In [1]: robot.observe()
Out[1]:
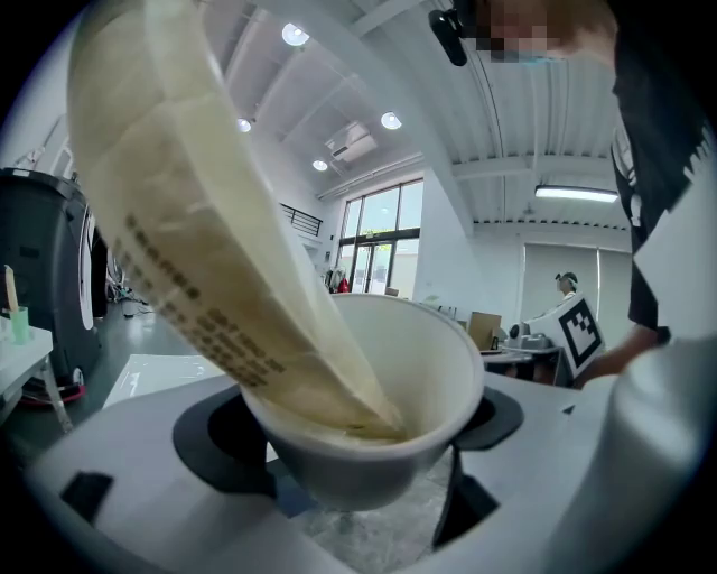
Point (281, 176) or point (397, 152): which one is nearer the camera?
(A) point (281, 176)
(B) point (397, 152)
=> (B) point (397, 152)
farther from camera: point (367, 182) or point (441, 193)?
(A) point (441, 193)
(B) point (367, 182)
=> (B) point (367, 182)
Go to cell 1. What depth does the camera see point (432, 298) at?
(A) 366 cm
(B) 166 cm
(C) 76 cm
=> (A) 366 cm
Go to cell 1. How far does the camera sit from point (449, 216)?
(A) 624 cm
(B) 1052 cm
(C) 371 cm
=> (C) 371 cm
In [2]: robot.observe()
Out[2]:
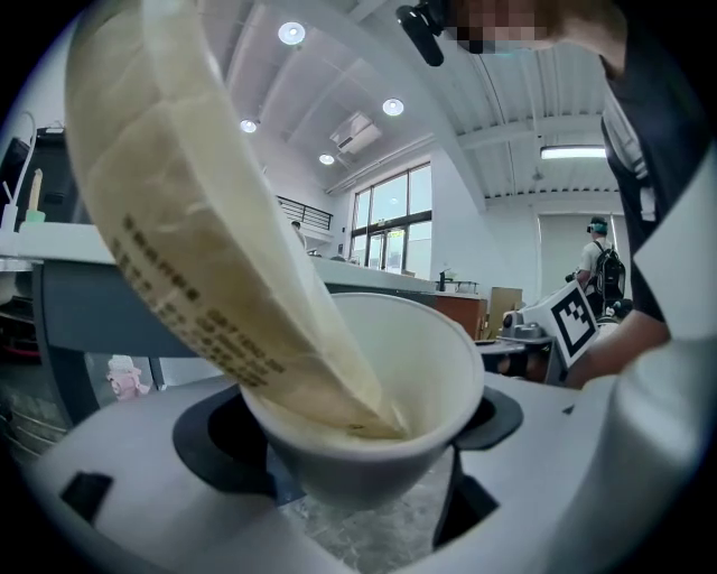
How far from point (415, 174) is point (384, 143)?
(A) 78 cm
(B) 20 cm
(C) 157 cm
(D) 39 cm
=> (C) 157 cm
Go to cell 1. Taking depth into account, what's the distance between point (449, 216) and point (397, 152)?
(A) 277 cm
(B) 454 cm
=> (A) 277 cm
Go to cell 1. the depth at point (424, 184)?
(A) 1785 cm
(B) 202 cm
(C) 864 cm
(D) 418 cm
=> (D) 418 cm
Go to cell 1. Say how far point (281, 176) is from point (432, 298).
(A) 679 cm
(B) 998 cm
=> (A) 679 cm
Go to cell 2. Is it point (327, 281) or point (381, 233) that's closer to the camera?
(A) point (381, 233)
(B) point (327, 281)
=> (B) point (327, 281)
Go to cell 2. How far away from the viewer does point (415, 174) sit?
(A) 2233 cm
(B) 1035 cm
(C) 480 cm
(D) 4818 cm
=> (C) 480 cm
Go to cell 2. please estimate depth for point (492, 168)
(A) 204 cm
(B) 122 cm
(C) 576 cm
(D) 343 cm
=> (A) 204 cm
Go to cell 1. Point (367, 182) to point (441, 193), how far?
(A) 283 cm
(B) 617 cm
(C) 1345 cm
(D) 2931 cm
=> (A) 283 cm
